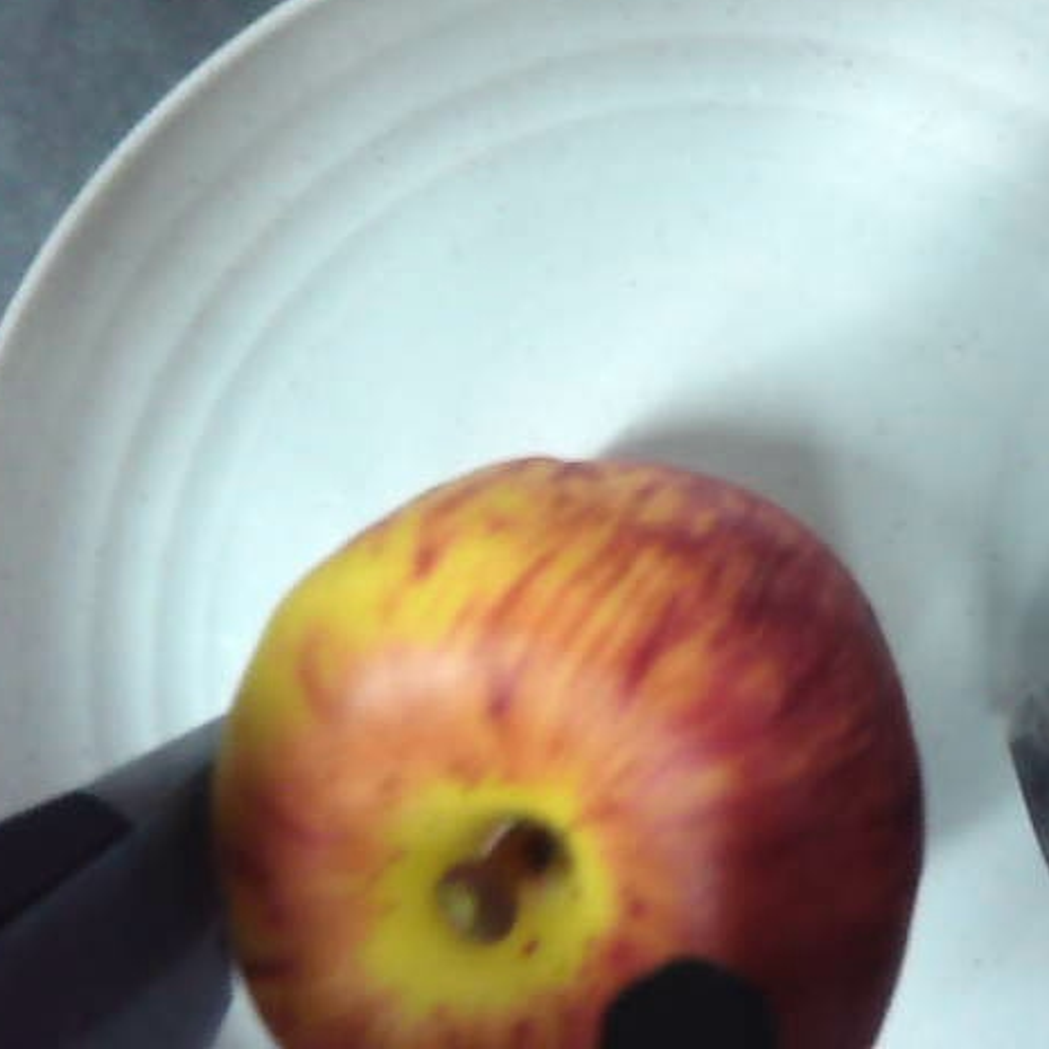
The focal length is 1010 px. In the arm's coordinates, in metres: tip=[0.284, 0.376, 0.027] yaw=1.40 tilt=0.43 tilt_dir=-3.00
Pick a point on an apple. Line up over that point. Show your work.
Apple: pixel (576, 756)
Where the gripper would land: (671, 700)
Gap right in the image ~ 0.000 m
Gap up in the image ~ 0.004 m
Image right, in the arm's axes = (cos(yaw), sin(yaw)) = (cos(1.40), sin(1.40)) = (0.170, 0.985)
Image up, in the arm's axes = (-sin(yaw), cos(yaw)) = (-0.985, 0.170)
Move = gap right * image right + gap up * image up = 0.000 * (0.170, 0.985) + 0.004 * (-0.985, 0.170) = (-0.004, 0.001) m
Goal = tip + move = (0.284, 0.376) + (-0.004, 0.001) = (0.280, 0.377) m
Distance to move = sqrt((-0.004)**2 + 0.001**2) = 0.004 m
Lined up already (within 0.02 m)? 0.004 < 0.02, so yes
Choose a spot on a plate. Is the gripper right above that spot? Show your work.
Plate: pixel (607, 237)
Where the gripper would land: (671, 700)
Gap right in the image ~ -0.010 m
Gap up in the image ~ 0.062 m
Image right, in the arm's axes = (cos(yaw), sin(yaw)) = (cos(1.40), sin(1.40)) = (0.170, 0.985)
Image up, in the arm's axes = (-sin(yaw), cos(yaw)) = (-0.985, 0.170)
Move = gap right * image right + gap up * image up = -0.010 * (0.170, 0.985) + 0.062 * (-0.985, 0.170) = (-0.063, 0.001) m
Goal = tip + move = (0.284, 0.376) + (-0.063, 0.001) = (0.221, 0.377) m
Distance to move = sqrt((-0.063)**2 + 0.001**2) = 0.063 m
Lined up (within 0.02 m)? 0.063 >= 0.02, so no
